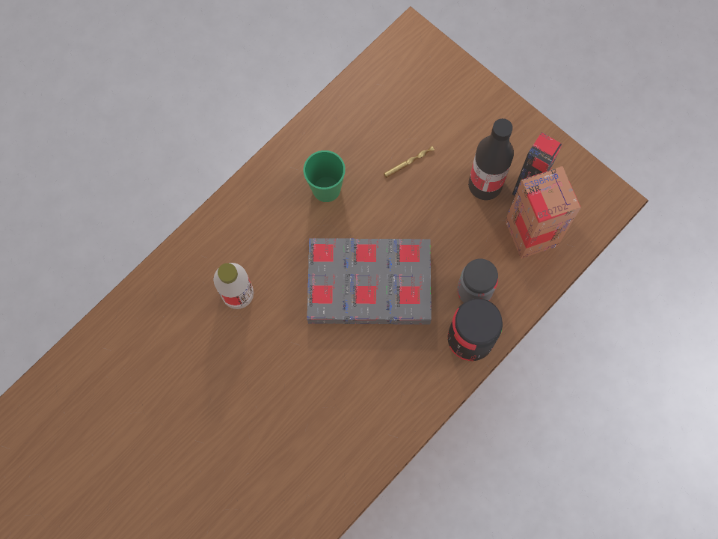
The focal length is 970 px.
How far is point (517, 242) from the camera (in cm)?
163.7
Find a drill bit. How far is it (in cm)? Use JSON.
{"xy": [407, 162], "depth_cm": 169.5}
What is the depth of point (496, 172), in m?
1.562
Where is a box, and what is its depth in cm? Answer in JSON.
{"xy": [539, 158], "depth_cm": 151.1}
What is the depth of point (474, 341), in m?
1.481
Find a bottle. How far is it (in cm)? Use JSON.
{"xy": [492, 162], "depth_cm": 153.7}
